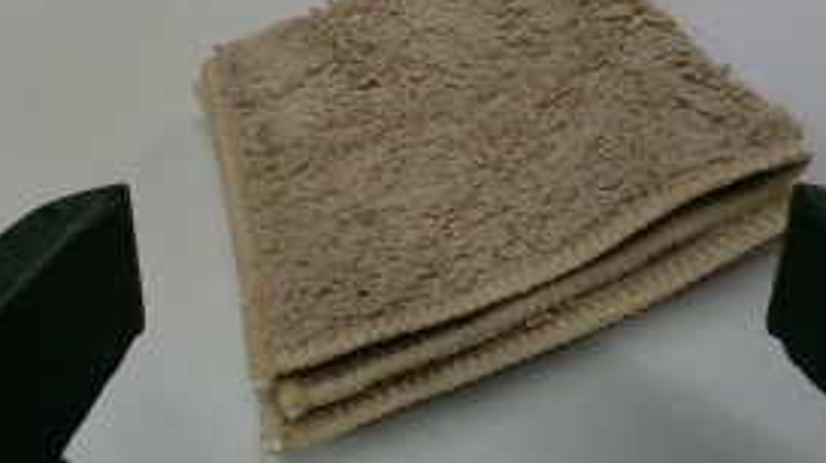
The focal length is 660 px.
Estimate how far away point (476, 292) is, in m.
0.136
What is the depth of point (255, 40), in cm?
20.6
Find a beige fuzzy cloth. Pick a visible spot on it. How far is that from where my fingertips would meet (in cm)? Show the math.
Where the fingertips would meet: pixel (444, 198), depth ~ 11.2 cm
Beige fuzzy cloth: pixel (503, 164), depth ~ 15.5 cm
Ahead = object depth - fingertip depth = 15.5 - 11.2 = 4.3 cm
Right of the fingertips ~ 1.7 cm
Down from the fingertips ~ -0.5 cm
Total distance = sqrt(ahead**2 + right**2 + down**2) = sqrt(4.3**2 + 1.7**2 + (-0.5)**2) = 4.7 cm
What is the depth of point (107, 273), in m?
0.081
